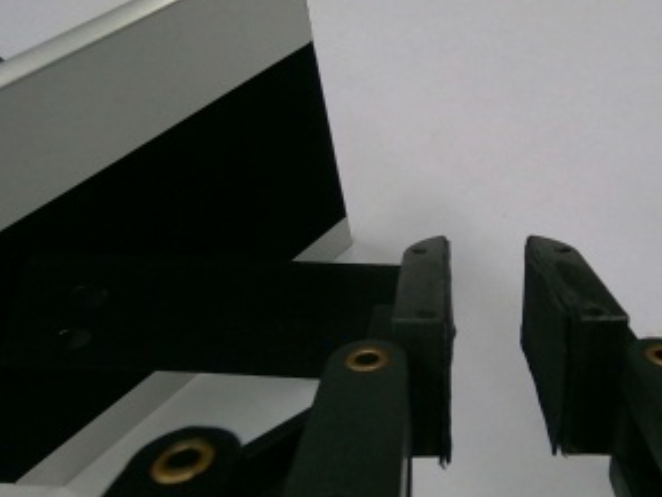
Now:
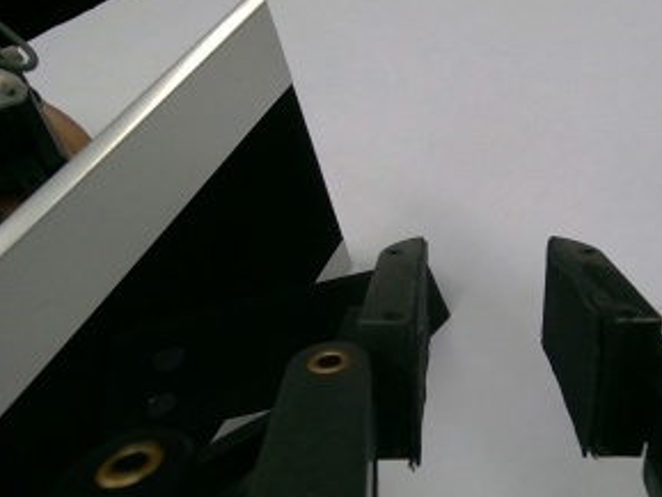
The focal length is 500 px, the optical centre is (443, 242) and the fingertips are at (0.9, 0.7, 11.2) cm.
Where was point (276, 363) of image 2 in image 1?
[245, 333]
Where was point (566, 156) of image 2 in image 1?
[571, 165]
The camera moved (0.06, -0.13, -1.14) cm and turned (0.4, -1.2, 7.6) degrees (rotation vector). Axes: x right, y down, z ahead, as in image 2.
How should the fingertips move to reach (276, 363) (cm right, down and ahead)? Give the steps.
Same point in image 1: (245, 333)
Lens distortion: small, but there's too little parallax to triangulate reliably
Depth by eye ~ 17.5 cm
Right of the camera = (x - centre x) * depth / focal length = (276 - 443) * 17.5 / 500 = -5.8 cm
Down from the camera = (y - centre y) * depth / focal length = (363 - 242) * 17.5 / 500 = 4.2 cm
Offset = (right, down, depth) - fingertips = (-5.8, 4.2, 17.5) - (0.9, 0.7, 11.2) = (-6.7, 3.5, 6.3) cm
Between the fingers? no
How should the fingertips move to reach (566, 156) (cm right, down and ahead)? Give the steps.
Same point in image 1: (571, 165)
Lens distortion: small
Without the rotation = (571, 165) rotated by (-0.4, 1.2, -7.6) degrees = (571, 151)
Parallax in x = 571 - 566 = 5 px, too small to triangulate
Depth by eye ~ 29.4 cm
Right of the camera = (x - centre x) * depth / focal length = (566 - 443) * 29.4 / 500 = 7.2 cm
Down from the camera = (y - centre y) * depth / focal length = (156 - 242) * 29.4 / 500 = -5.1 cm
Offset = (right, down, depth) - fingertips = (7.2, -5.1, 29.4) - (0.9, 0.7, 11.2) = (6.3, -5.8, 18.2) cm
Between the fingers? no
